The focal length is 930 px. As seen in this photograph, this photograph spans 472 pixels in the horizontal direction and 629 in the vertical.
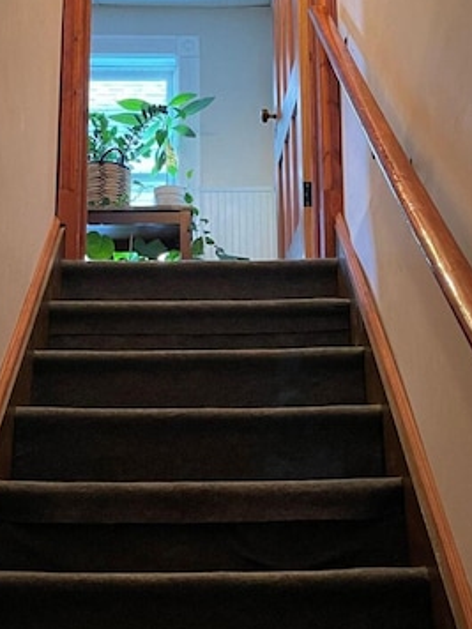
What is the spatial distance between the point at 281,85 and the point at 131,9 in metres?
2.75

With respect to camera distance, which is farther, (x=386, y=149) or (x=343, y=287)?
(x=343, y=287)

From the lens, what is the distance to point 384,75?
2.28m

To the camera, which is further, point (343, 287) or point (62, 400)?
point (343, 287)

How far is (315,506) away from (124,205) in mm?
2531

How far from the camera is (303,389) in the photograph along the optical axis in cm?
234

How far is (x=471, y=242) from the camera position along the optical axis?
59.3 inches

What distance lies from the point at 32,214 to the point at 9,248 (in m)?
0.34

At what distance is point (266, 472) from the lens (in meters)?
2.07

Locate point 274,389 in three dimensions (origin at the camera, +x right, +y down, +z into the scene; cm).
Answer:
(10, 19, 234)

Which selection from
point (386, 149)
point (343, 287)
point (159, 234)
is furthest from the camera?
point (159, 234)

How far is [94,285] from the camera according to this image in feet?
9.41

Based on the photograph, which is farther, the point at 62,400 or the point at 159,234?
the point at 159,234

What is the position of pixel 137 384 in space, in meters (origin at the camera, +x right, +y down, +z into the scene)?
(-0.25, 0.17, 2.34)

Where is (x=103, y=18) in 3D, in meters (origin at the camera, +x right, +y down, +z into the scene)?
(-0.92, -2.05, 6.33)

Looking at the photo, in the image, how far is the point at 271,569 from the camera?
6.04 feet

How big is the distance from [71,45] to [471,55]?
198 cm

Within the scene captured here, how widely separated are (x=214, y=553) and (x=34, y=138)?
53.2 inches

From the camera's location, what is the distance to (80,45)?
321 cm

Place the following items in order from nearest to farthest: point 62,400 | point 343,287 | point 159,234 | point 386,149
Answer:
point 386,149 → point 62,400 → point 343,287 → point 159,234

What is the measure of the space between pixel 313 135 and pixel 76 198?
848 mm

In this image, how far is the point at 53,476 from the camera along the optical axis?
2085mm

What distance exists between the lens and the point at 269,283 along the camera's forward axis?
2845mm
